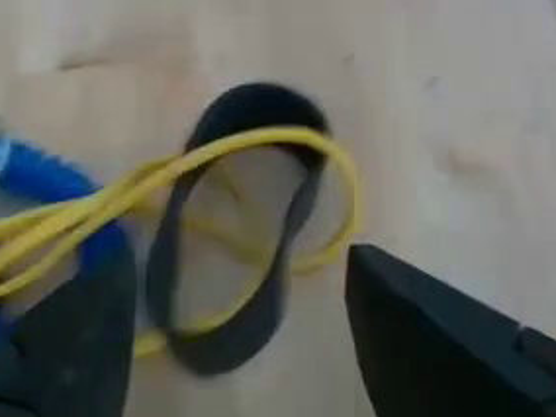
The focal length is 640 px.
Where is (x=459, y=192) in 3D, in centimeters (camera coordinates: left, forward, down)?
(-3.9, 14.5, -0.4)

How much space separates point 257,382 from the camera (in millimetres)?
127

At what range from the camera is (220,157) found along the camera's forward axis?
0.427ft

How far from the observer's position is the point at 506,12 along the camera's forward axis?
0.532ft

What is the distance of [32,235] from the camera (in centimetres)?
12.2

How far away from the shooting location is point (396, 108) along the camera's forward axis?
0.496ft

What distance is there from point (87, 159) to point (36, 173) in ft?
0.048

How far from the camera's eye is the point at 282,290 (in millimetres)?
131

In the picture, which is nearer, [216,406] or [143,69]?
[216,406]

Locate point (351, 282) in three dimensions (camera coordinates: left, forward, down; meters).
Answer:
(-0.011, 0.108, 0.012)

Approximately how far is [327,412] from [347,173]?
0.048 m

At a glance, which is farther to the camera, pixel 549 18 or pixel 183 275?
pixel 549 18

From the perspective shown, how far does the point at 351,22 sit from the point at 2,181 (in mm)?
90

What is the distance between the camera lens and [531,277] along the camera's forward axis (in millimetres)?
140

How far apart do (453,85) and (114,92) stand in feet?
0.261

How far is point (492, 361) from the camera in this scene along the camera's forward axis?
0.235 feet
